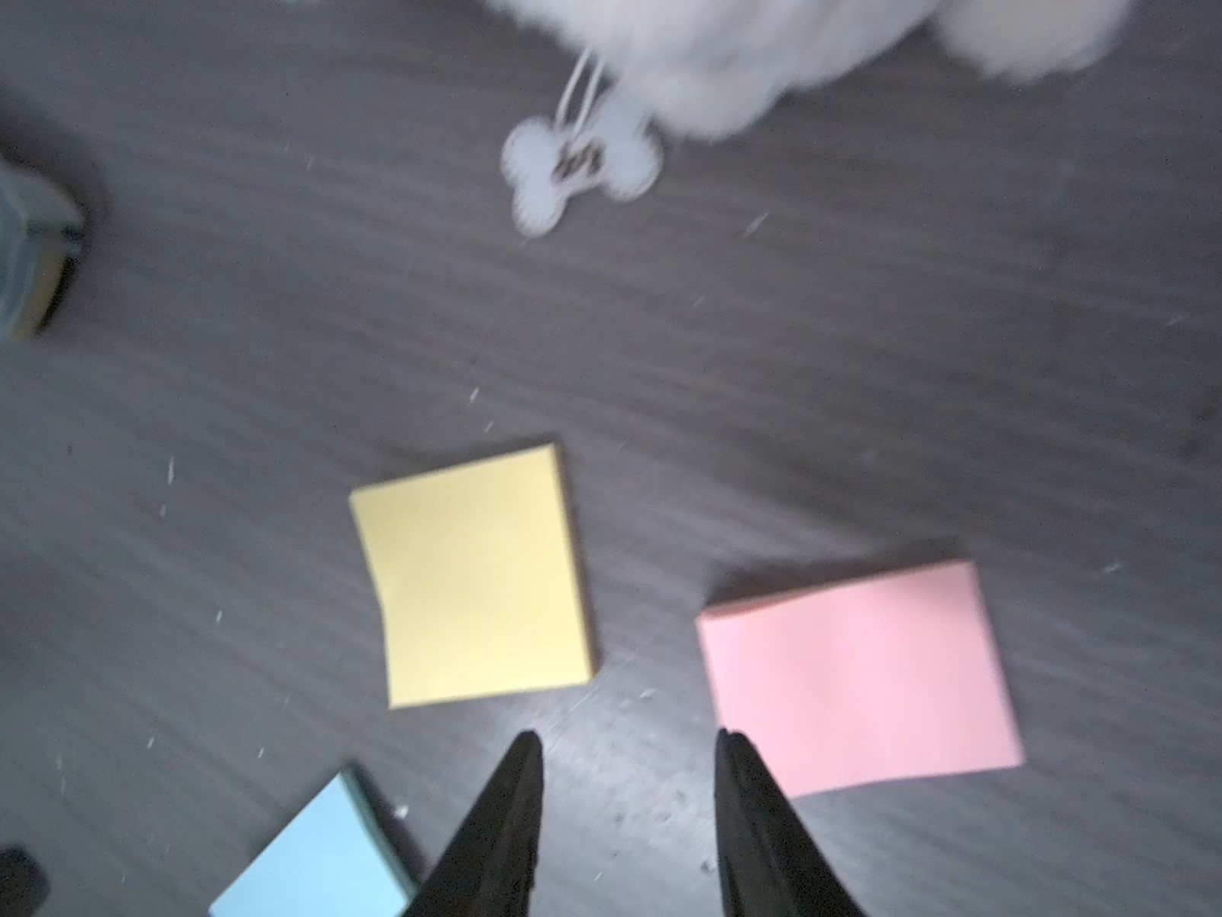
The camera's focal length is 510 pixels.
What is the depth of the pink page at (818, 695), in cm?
13.4
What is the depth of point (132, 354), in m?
0.24
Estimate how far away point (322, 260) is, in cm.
21.0
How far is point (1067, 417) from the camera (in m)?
0.14
